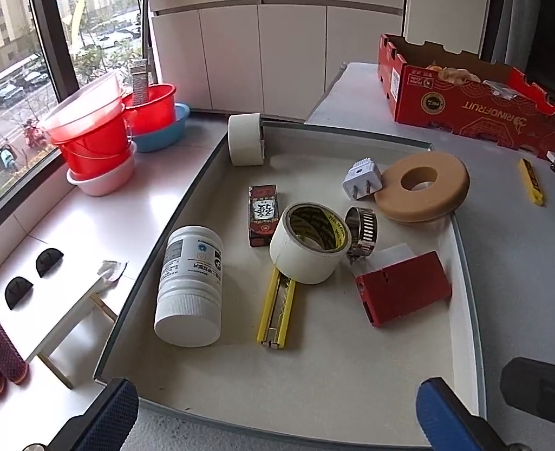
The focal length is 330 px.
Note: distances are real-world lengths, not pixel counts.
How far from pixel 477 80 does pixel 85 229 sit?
125.8 centimetres

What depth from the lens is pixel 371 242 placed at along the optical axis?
210 mm

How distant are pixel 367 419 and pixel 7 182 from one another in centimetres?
155.3

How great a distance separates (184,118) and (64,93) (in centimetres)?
59.2

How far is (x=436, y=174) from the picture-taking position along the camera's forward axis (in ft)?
0.828

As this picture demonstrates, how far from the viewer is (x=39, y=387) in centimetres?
65.3

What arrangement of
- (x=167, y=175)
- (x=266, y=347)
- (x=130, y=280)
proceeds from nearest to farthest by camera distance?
(x=266, y=347), (x=130, y=280), (x=167, y=175)

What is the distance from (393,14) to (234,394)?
127.6cm

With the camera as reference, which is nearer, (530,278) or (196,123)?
(530,278)

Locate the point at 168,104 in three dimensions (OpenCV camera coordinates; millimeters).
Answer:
(-483, -564, 1391)

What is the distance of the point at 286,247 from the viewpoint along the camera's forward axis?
0.201m

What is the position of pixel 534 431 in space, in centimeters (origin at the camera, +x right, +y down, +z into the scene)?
(17.0, 12.2, 13.6)

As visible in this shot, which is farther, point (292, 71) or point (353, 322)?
point (292, 71)

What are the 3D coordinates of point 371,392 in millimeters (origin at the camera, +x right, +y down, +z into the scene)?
(54, 93, 166)

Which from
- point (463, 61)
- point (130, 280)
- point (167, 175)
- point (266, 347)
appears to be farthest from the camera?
point (167, 175)

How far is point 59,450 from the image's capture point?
0.181 feet

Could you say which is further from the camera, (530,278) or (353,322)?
(530,278)

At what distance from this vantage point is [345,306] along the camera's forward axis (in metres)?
0.208

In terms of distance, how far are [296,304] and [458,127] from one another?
367 millimetres

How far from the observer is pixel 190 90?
5.166 ft

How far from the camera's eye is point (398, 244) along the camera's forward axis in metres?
0.234

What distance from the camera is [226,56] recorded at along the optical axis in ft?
4.492

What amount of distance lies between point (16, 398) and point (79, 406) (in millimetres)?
241
